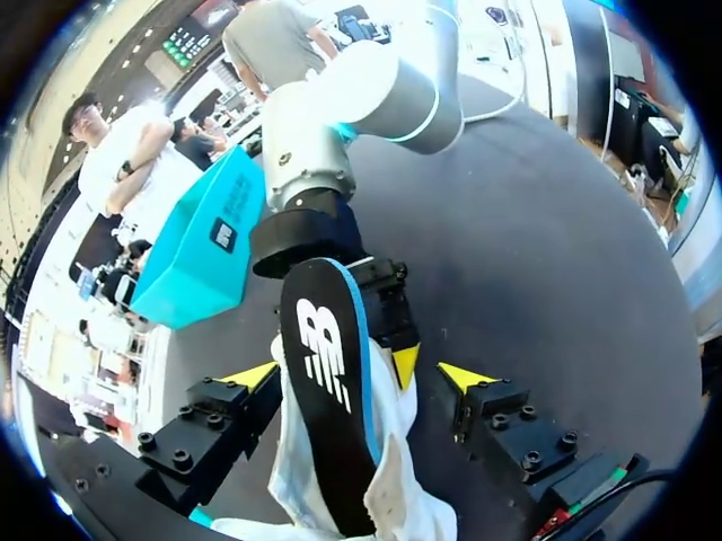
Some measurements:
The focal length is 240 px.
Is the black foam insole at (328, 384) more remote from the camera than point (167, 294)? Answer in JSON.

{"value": false}

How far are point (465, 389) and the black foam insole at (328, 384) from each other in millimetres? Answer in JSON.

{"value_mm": 69}

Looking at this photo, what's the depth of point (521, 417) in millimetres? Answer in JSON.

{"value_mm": 54}

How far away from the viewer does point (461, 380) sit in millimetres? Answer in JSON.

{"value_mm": 83}

